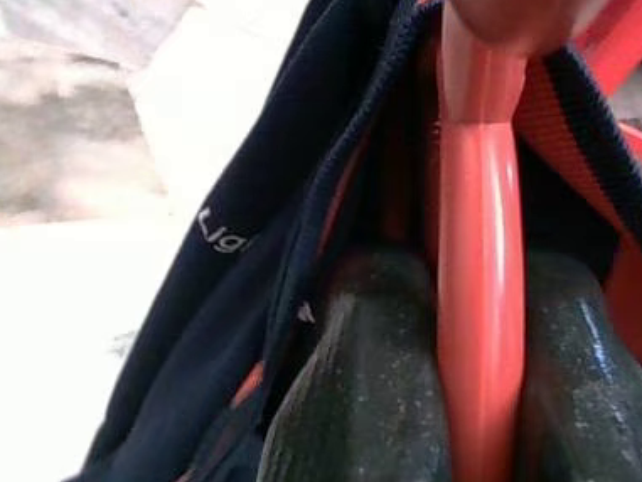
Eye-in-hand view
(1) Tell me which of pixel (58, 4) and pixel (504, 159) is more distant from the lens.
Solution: Pixel (58, 4)
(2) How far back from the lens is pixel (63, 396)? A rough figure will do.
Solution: 823 millimetres
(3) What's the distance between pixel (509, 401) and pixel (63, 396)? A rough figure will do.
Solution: 837 millimetres
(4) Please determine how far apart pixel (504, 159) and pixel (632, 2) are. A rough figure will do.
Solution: 1096 millimetres
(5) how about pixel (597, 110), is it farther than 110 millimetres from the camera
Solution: No
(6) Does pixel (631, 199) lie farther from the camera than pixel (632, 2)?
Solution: No
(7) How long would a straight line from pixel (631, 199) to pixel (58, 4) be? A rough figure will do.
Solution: 1206 millimetres
